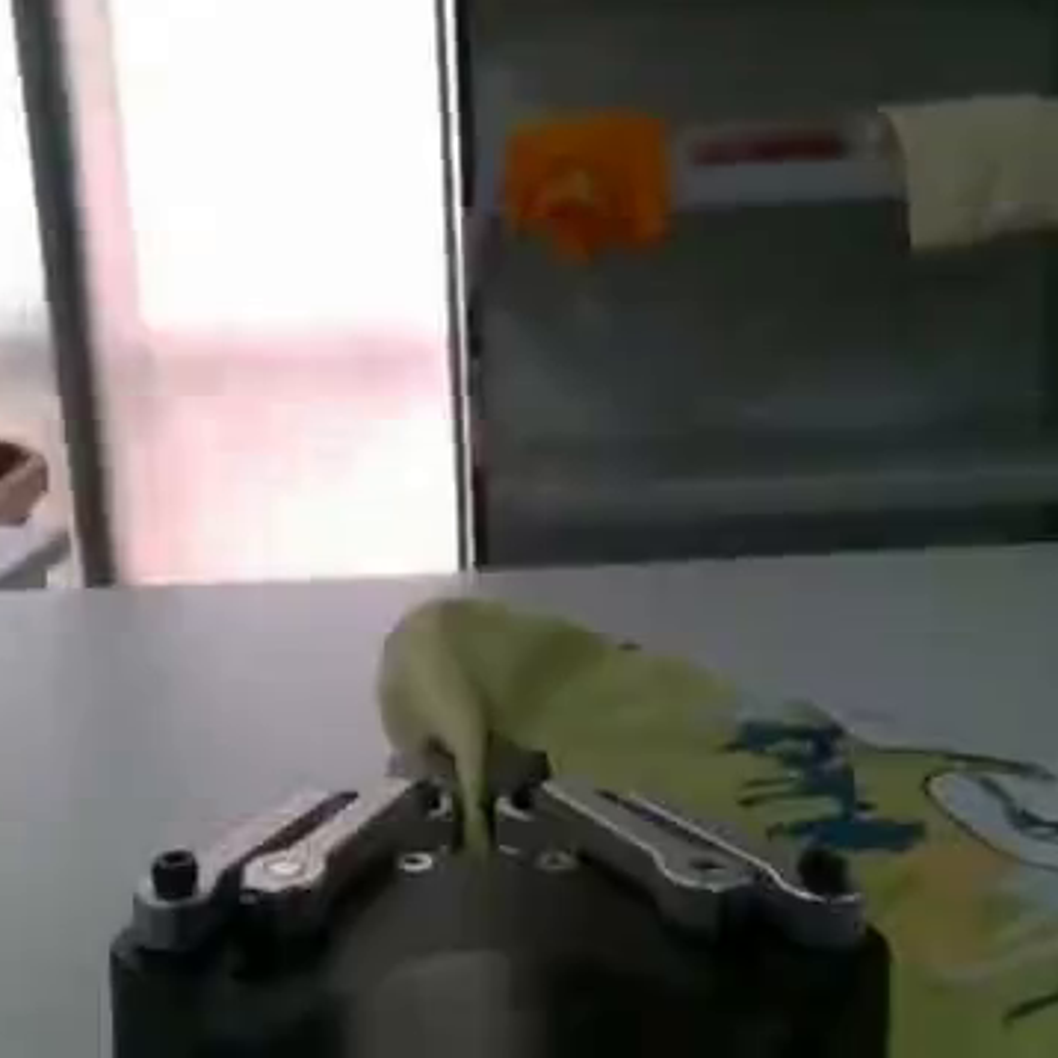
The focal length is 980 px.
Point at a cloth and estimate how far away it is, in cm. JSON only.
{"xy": [985, 149], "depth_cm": 108.2}
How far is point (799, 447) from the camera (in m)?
1.35
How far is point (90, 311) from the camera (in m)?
1.76
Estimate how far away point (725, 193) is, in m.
1.14
